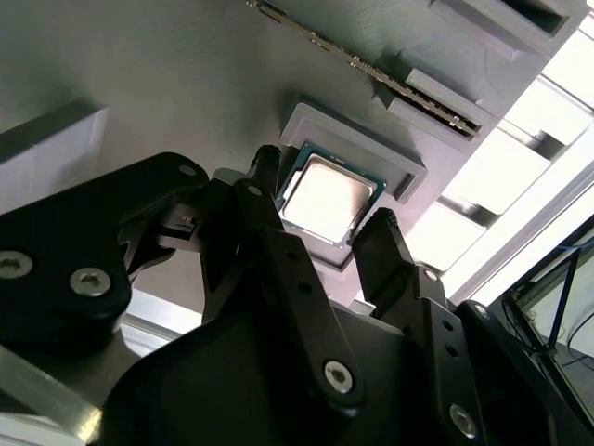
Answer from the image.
Q: how far is it the spot at [374, 53] to the spot at [509, 306]
[a] 99.1 inches [b] 47.1 inches
A: [b]
Q: how far is it the spot at [23, 159] to the spot at [402, 31]
[a] 5.2 inches [b] 3.0 inches
A: [a]
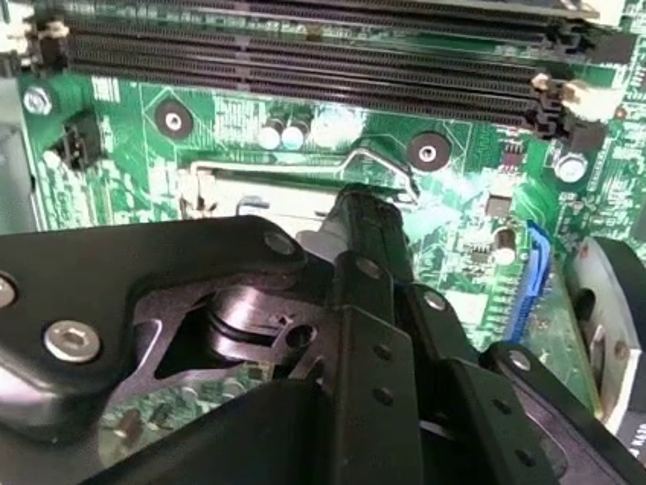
Q: how far is it the spot at [332, 421] to the spot at [337, 165]
[a] 8.2 inches [b] 4.4 inches
A: [b]
Q: how far is it the spot at [401, 461] to the spot at [611, 406]
[a] 1.3 inches [b] 0.6 inches [c] 0.3 inches [d] 2.7 inches
A: [d]
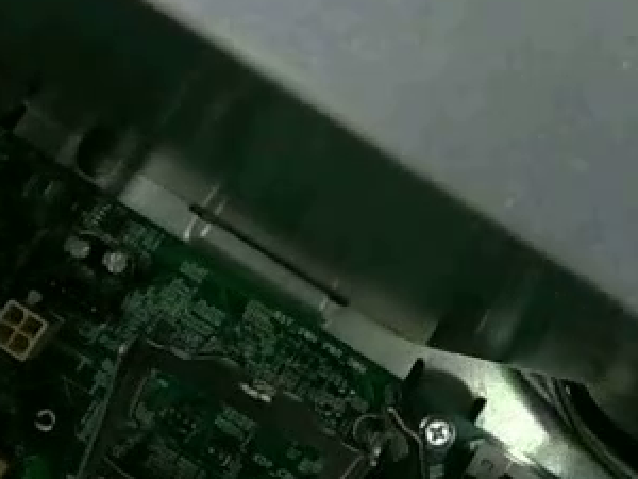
Q: how far is it the spot at [181, 190] to the spot at [622, 250]
[a] 5.5 inches [b] 2.9 inches
A: [a]
Q: how far is it the spot at [79, 158] to the spot at [249, 154]
[a] 2.2 inches [b] 4.7 inches
A: [b]
